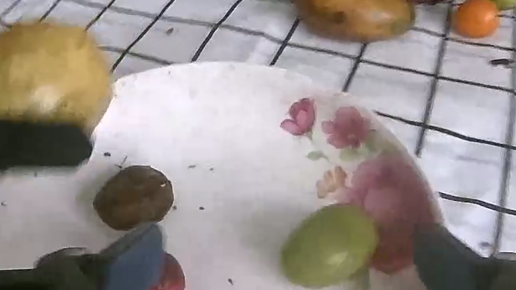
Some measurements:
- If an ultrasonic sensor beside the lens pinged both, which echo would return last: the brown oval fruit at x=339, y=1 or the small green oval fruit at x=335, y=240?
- the brown oval fruit
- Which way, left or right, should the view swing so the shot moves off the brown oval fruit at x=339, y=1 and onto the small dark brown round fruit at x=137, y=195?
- left
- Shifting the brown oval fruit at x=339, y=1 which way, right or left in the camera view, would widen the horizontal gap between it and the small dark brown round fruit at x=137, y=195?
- right
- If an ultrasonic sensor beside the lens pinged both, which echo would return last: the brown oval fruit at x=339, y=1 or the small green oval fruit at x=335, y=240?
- the brown oval fruit
